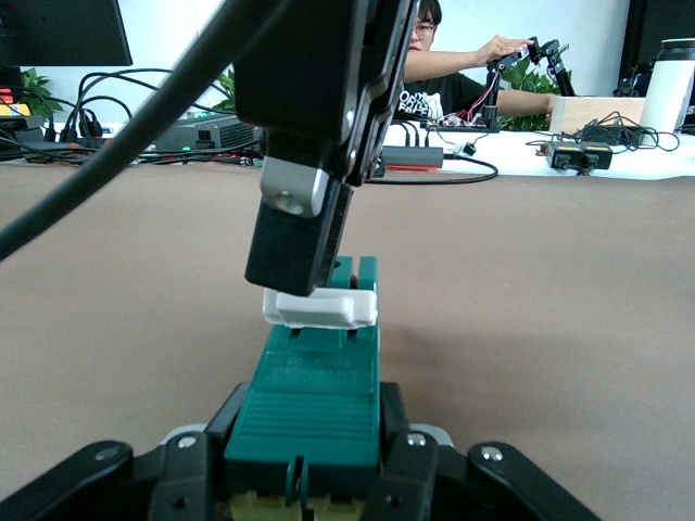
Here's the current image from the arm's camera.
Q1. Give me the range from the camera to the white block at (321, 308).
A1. Around 14.2 cm

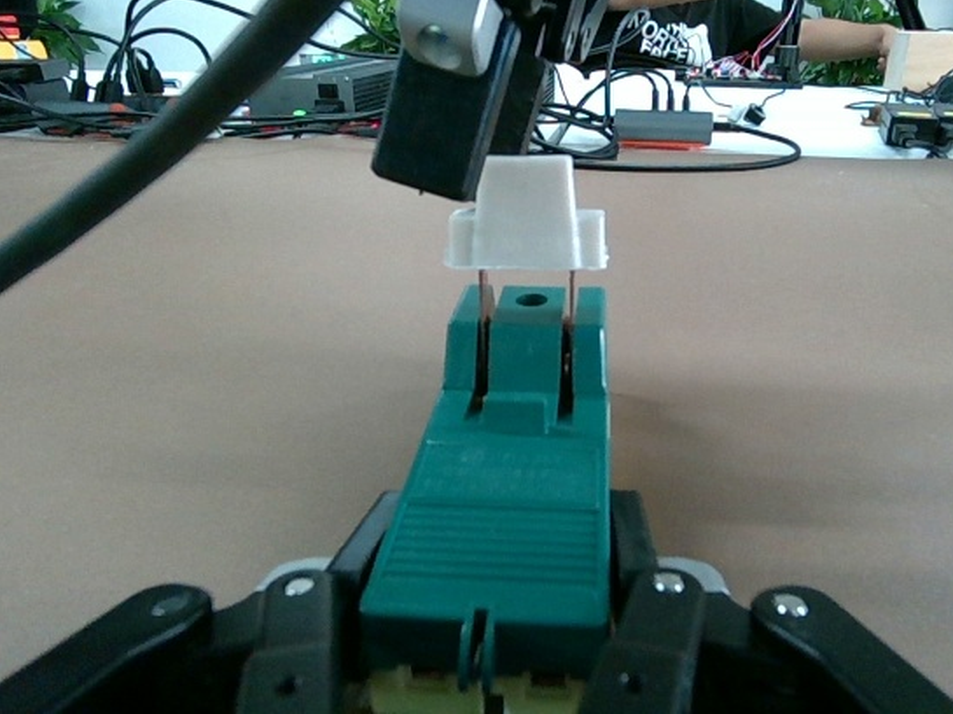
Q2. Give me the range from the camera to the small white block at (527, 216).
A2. Around 17.0 cm

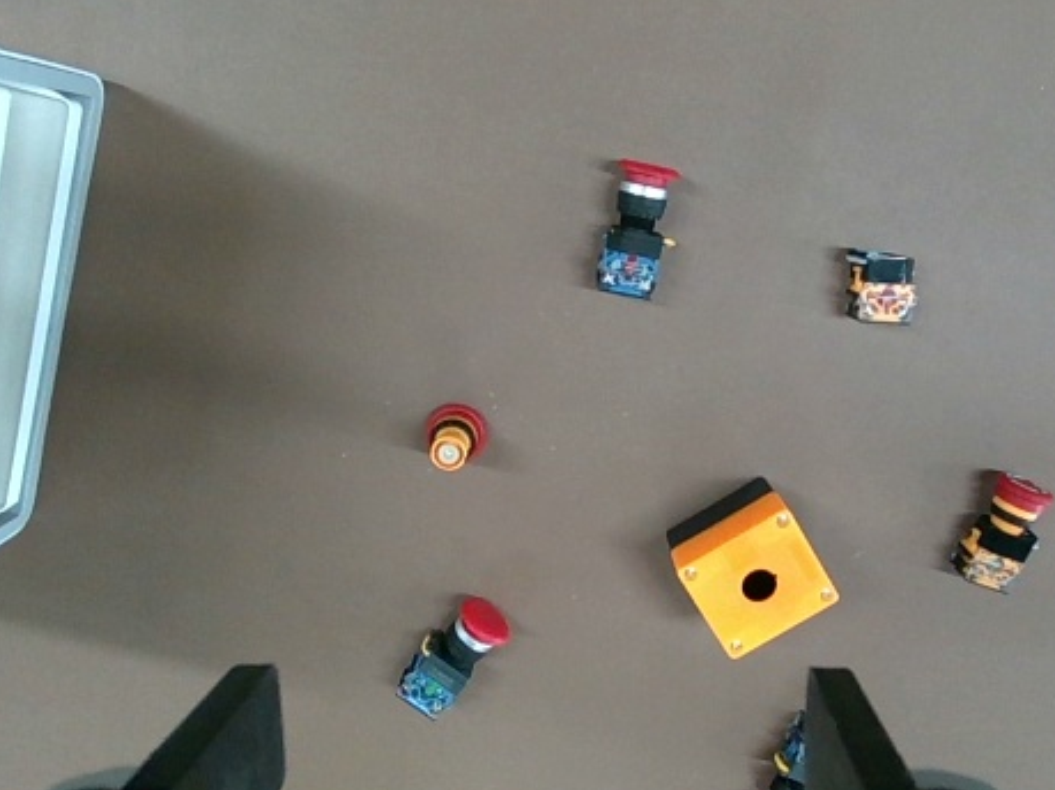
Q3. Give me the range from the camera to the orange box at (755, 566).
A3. Around 53.8 cm

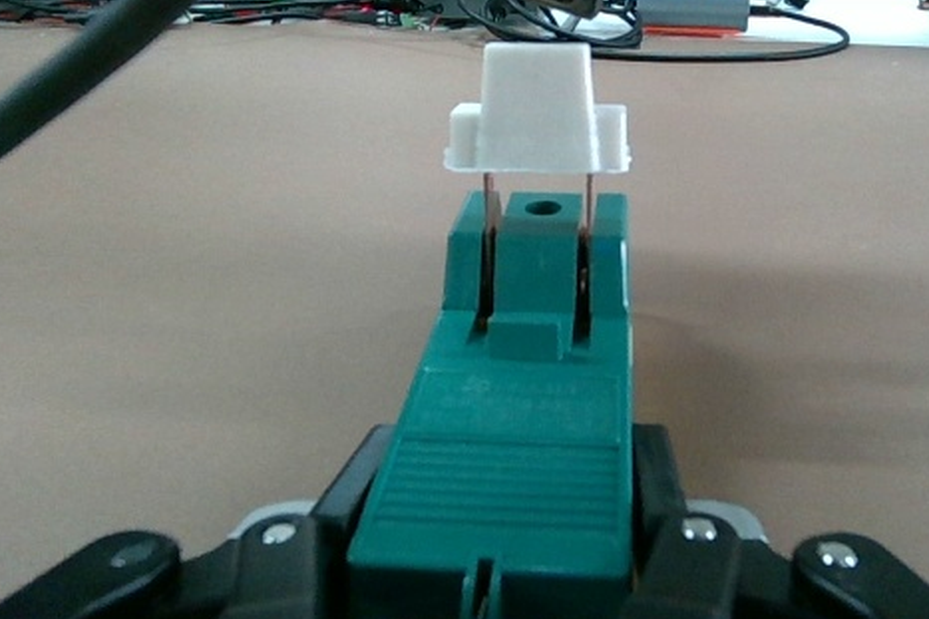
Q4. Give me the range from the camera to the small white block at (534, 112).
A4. Around 17.0 cm

